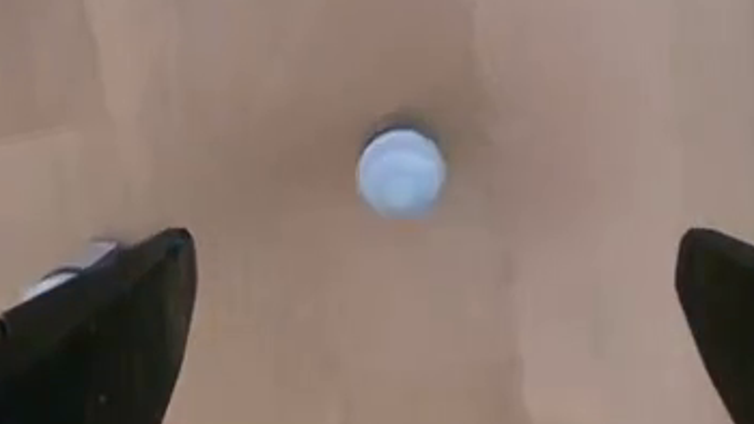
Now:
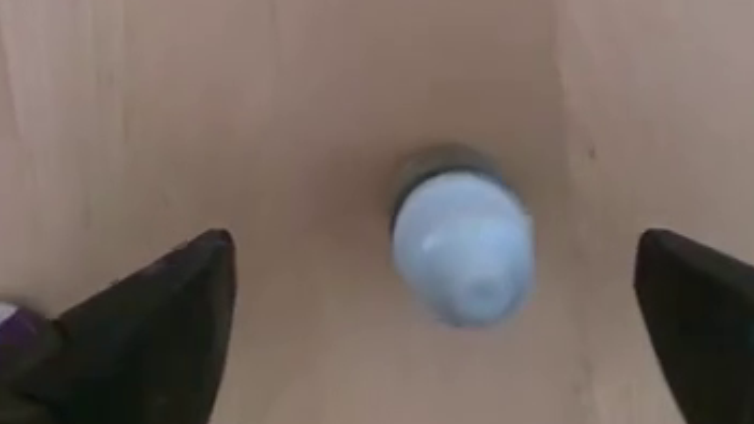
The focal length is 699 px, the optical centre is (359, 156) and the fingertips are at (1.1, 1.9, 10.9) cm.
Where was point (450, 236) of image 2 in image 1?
[387, 165]
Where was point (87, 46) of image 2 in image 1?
[154, 62]
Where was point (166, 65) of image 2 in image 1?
[207, 72]
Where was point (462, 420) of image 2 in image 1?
[418, 301]
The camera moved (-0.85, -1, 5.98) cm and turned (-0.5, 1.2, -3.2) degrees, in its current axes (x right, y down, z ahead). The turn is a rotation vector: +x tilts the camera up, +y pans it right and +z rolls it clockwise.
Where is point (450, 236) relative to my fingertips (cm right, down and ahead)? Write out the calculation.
Same point in image 1: (387, 165)
Lens distortion: small
With the camera's turn undone = (387, 165) rotated by (0.5, -1.2, 3.2) degrees = (372, 160)
Parallax in x = 372 - 450 = -78 px
Pixels from centre = 372 - 359 = 13 px
Depth = (focal length × move right - pixels from centre × move ahead) / parallax = (699 × (-0.85) - 13 × 5.98) / (-78) = (-594.15 - 77.74) / (-78) = -671.89 / (-78) = 8.6 cm
Right of the camera = (x - centre x) × depth / focal length = (450 - 359) × 8.6 / 699 = 1.1 cm
Down from the camera = (y - centre y) × depth / focal length = (236 - 156) × 8.6 / 699 = 1.0 cm
Offset = (right, down, depth) - fingertips = (1.1, 1.0, 8.6) - (1.1, 1.9, 10.9) = (0.0, -0.9, -2.3) cm
If I closed now, would that point be between the fingertips? maybe
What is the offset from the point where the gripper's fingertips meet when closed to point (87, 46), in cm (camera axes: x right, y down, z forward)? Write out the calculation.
Same point in image 1: (154, 62)
Lens distortion: small
With the camera's turn undone = (154, 62) rotated by (0.5, -1.2, 3.2) degrees = (144, 43)
Parallax in x = 144 - 87 = 57 px
Pixels from centre = 144 - 359 = -215 px
Depth = (focal length × move right - pixels from centre × move ahead) / parallax = (699 × (-0.85) - (-215) × 5.98) / 57 = (-594.15 - (-1285.7)) / 57 = 691.55 / 57 = 12.1 cm
Right of the camera = (x - centre x) × depth / focal length = (87 - 359) × 12.1 / 699 = -4.7 cm
Down from the camera = (y - centre y) × depth / focal length = (46 - 156) × 12.1 / 699 = -1.9 cm
Offset = (right, down, depth) - fingertips = (-4.7, -1.9, 12.1) - (1.1, 1.9, 10.9) = (-5.8, -3.8, 1.2) cm
If I closed now, would that point be between the fingertips? no
